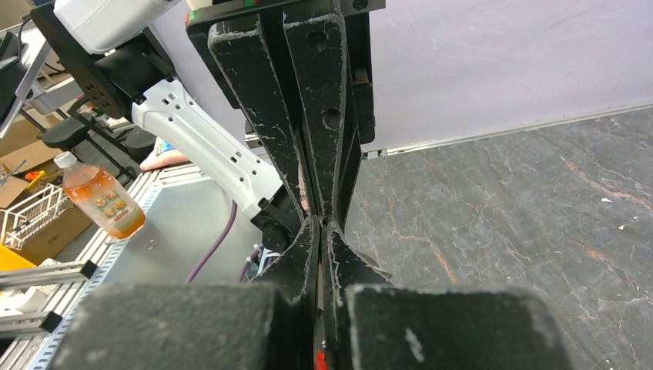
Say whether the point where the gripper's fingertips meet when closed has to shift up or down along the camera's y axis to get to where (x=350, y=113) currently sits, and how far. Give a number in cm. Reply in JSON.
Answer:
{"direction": "up", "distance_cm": 5.3}

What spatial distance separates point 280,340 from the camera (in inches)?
1.59

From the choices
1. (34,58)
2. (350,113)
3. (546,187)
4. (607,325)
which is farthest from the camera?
(546,187)

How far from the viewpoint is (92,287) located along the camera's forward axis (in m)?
0.629

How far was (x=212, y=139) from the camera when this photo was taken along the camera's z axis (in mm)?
407

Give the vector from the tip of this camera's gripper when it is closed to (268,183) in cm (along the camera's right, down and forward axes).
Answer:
(-7.0, -2.0, 27.5)

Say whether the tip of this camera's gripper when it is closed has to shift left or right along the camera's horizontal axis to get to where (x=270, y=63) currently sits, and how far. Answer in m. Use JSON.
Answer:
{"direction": "left", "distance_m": 0.019}

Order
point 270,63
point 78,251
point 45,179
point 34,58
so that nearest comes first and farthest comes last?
point 270,63
point 34,58
point 78,251
point 45,179

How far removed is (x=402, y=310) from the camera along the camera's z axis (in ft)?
0.106

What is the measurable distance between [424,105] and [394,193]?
0.214 meters

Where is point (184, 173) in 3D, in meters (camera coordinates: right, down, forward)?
(-0.358, -0.033, 0.847)

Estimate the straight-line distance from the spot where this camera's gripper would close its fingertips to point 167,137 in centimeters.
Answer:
31.9

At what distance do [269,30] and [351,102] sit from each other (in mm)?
51

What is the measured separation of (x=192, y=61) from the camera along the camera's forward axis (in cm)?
65.0

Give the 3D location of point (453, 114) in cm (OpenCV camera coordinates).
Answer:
(26.2, -14.5, 67.3)

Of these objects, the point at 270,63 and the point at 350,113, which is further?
the point at 350,113

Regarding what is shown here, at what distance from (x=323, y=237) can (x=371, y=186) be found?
497mm

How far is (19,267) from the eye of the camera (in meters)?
1.861

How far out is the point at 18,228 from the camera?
6.601ft

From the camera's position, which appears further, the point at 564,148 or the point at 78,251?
the point at 78,251

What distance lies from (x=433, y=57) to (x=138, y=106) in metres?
0.488

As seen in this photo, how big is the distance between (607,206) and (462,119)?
0.305 meters

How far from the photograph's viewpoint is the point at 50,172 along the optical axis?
8.652 feet

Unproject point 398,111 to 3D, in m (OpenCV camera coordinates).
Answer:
(0.151, -0.153, 0.682)

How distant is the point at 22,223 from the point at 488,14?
2.664 m

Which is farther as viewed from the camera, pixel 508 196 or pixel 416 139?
pixel 416 139

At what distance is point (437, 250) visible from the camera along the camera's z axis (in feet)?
1.538
